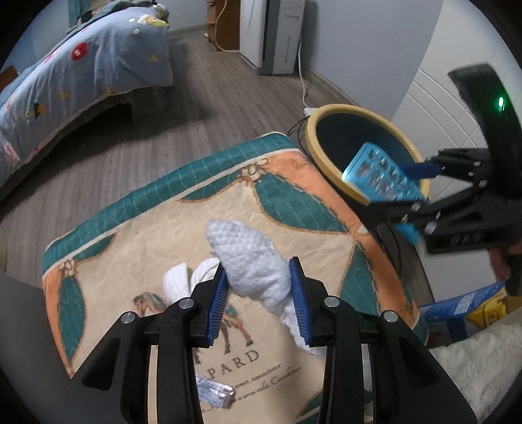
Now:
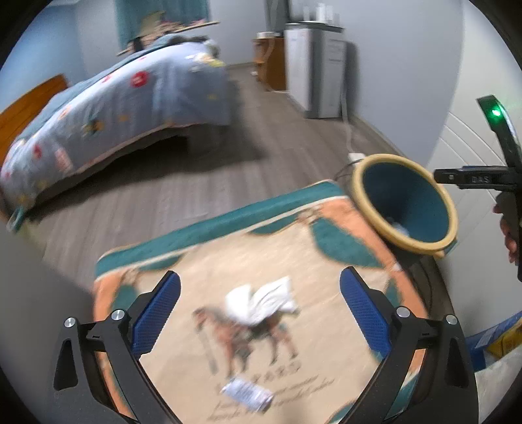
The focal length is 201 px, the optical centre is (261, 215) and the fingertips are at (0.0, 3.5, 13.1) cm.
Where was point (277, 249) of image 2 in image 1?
[216, 215]
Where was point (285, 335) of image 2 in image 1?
[236, 319]
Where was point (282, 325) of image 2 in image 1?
[230, 307]
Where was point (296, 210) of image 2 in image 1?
[236, 168]
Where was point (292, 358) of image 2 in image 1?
[248, 346]
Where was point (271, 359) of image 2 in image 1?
[225, 349]
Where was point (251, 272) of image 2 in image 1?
[188, 247]
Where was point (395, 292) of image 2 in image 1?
[363, 259]
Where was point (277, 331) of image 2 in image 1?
[225, 316]
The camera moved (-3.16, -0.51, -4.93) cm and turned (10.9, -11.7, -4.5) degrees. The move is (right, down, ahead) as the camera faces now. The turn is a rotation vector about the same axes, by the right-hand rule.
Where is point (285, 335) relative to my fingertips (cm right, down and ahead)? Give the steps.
In image 1: (236, 319)
Lens distortion: too large to triangulate
Depth ~ 22.7 cm
Right of the camera ~ 3.2 cm
Down from the camera ~ 15.6 cm
From the fingertips = (right, down, depth) - fingertips = (3.2, 15.6, 22.7) - (0.0, 3.5, 13.1) = (3.2, 12.1, 9.6) cm
Between the fingers? no
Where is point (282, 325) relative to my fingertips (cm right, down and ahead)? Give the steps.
In image 1: (230, 307)
Lens distortion: too large to triangulate
Depth ~ 23.7 cm
Right of the camera ~ 2.8 cm
Down from the camera ~ 14.5 cm
From the fingertips = (right, down, depth) - fingertips = (2.8, 14.5, 23.7) - (0.0, 3.5, 13.1) = (2.8, 11.0, 10.6) cm
Between the fingers? no
